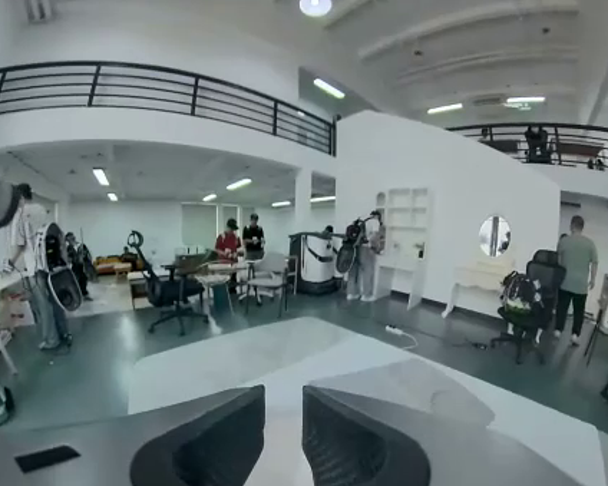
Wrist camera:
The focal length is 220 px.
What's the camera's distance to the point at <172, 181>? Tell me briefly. The estimated depth of the point at <172, 181> from the camera is 4483 millimeters.
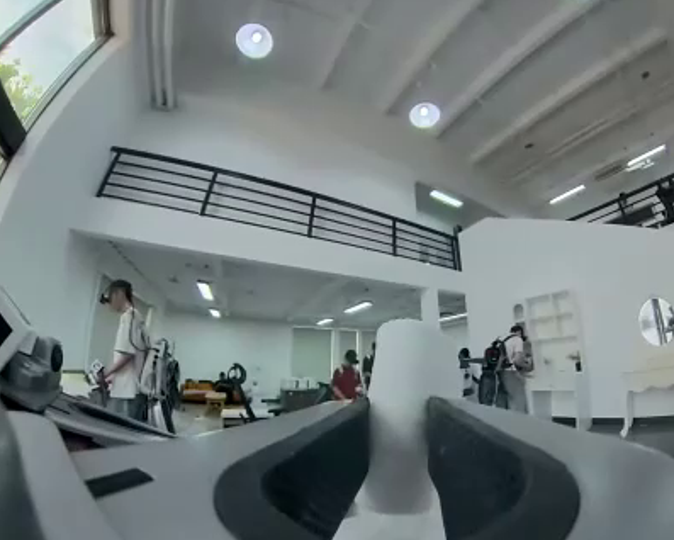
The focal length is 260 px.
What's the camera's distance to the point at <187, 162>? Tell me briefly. The estimated depth of the point at <187, 162> from the camera is 3179 millimeters.
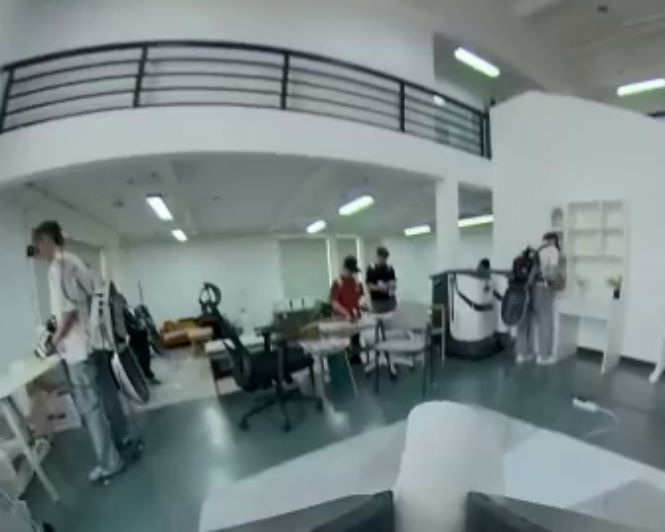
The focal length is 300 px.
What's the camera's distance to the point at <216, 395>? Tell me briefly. The estimated depth of the point at <216, 395> from the camera is 2900 millimeters.
